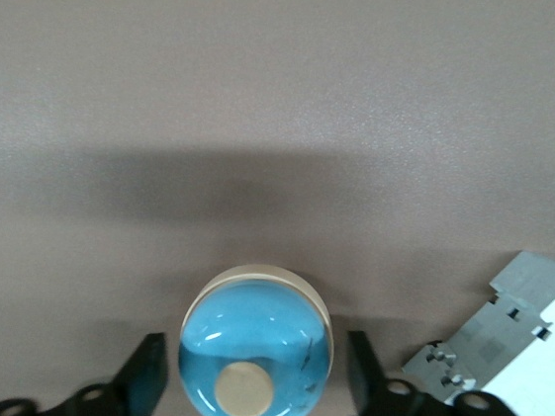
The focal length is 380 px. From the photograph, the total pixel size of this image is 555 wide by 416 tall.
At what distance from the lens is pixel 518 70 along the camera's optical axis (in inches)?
5.84

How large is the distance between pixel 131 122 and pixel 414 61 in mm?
118

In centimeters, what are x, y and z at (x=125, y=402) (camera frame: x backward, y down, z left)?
(-11.6, 5.9, 4.6)

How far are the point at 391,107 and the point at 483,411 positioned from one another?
10.9 cm

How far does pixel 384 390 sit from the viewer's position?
0.11 metres

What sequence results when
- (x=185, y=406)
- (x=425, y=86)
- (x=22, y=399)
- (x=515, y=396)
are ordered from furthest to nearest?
(x=185, y=406) → (x=425, y=86) → (x=515, y=396) → (x=22, y=399)

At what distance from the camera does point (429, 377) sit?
147 mm

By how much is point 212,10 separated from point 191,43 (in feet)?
0.05

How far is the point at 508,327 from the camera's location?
0.455 feet

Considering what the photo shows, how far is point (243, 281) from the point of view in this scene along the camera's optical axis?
0.15 m

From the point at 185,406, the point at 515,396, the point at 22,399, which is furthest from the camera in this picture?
the point at 185,406

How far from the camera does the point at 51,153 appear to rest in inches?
6.46

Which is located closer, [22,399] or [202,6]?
[22,399]

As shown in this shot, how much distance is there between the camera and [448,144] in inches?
6.04

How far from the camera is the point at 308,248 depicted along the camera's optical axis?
16.2cm

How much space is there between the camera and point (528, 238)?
155 millimetres

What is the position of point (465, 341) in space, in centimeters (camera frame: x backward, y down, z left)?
(-15.3, 5.4, -7.6)

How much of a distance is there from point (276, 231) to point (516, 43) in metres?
0.12

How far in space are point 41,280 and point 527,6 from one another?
23.2cm

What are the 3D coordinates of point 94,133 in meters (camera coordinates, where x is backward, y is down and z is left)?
(-0.162, -0.031, 0.078)

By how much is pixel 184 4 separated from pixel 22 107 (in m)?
0.08

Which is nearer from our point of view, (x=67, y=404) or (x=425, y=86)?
(x=67, y=404)
